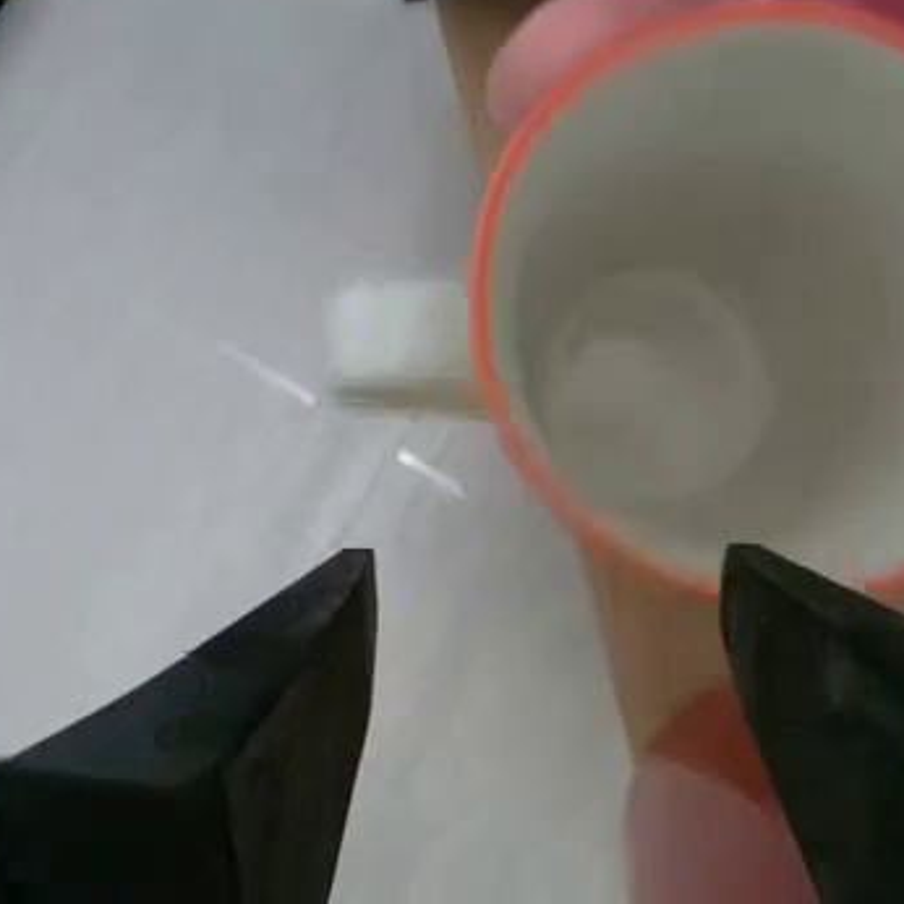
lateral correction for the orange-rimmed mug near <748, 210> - Right
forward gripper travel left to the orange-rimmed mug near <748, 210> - 56 millimeters
